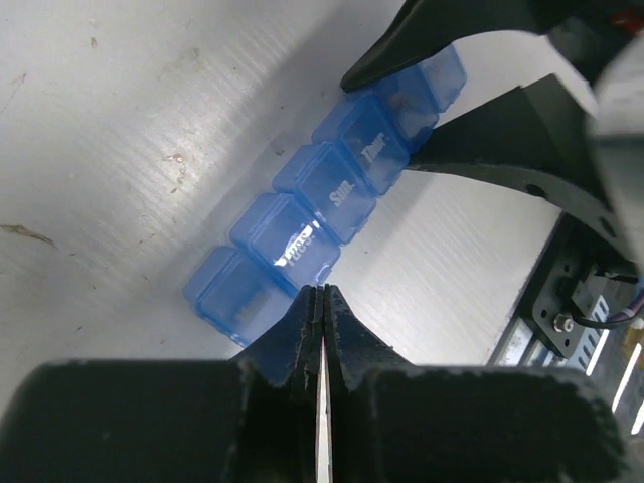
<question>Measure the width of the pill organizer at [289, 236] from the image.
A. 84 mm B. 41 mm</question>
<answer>B.</answer>
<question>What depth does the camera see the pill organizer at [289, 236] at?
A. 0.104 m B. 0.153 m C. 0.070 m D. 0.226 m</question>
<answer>B.</answer>
